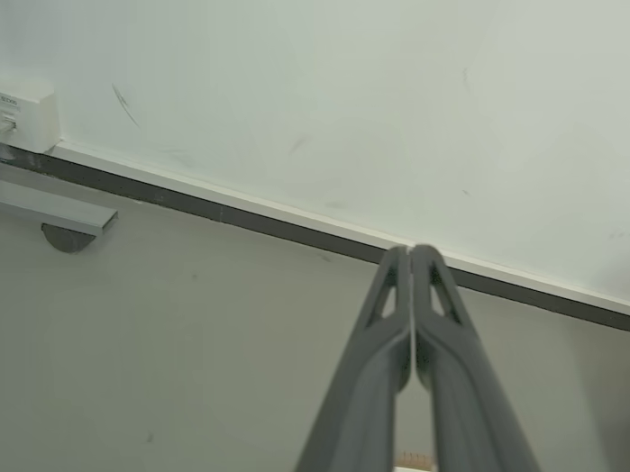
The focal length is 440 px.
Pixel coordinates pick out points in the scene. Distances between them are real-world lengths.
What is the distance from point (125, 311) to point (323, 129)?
0.370 meters

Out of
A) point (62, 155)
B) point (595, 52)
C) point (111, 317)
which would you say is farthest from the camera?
point (62, 155)

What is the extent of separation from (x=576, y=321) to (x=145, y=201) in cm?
81.5

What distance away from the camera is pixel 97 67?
67.8cm

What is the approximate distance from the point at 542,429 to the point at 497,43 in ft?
1.807

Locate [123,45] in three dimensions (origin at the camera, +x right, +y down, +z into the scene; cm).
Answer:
(-26.0, -26.3, 64.9)

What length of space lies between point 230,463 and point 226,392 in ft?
0.289

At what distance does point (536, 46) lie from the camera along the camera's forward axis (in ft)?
1.706

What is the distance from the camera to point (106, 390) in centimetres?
56.0

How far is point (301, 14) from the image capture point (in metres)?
0.569

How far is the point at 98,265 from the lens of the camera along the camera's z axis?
0.695 metres

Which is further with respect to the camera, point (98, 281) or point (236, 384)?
point (98, 281)

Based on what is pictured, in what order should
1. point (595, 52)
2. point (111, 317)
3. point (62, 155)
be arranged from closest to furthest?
point (595, 52) < point (111, 317) < point (62, 155)

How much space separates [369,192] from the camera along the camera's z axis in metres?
0.712

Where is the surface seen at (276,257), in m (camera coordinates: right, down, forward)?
(-0.062, 0.036, 0.771)

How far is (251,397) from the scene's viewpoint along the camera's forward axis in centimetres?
58.0

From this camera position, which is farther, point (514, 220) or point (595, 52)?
point (514, 220)

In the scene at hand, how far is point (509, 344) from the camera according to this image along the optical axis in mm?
710

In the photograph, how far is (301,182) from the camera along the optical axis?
2.388 ft

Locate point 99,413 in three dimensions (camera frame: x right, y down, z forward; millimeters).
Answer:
(-236, 199, 540)

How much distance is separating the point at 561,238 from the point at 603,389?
26.7cm

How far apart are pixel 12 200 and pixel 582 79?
78.7 centimetres

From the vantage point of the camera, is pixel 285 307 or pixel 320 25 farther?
pixel 285 307
